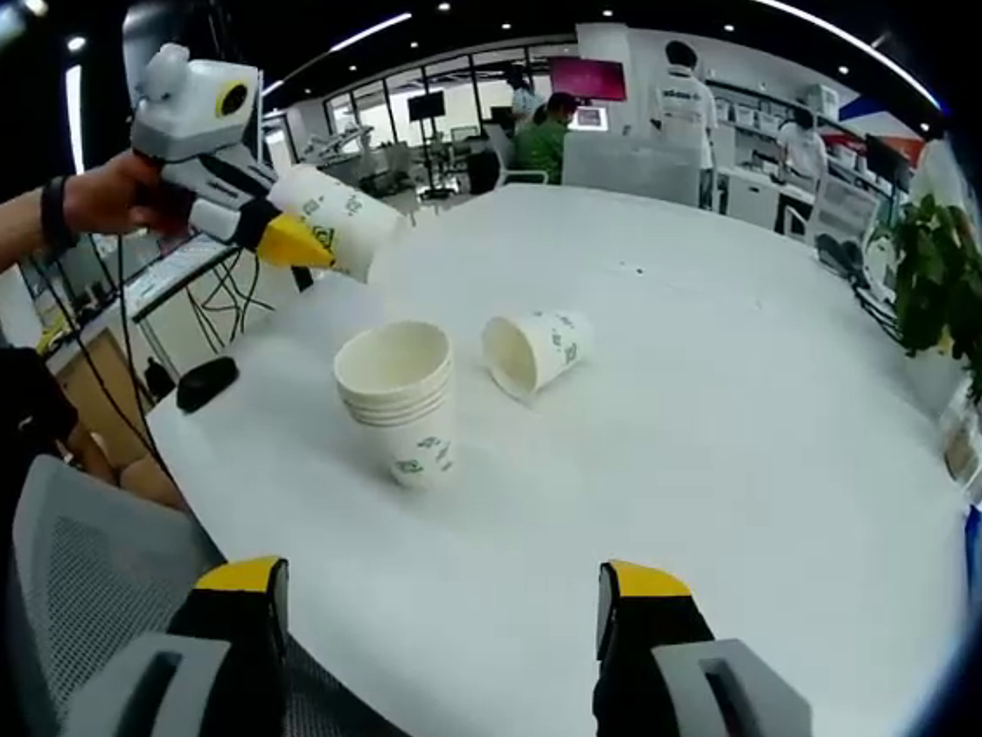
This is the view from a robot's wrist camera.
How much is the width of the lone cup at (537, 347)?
0.064 m
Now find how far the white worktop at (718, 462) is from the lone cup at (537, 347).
0.184 m
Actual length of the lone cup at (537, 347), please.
0.103 m
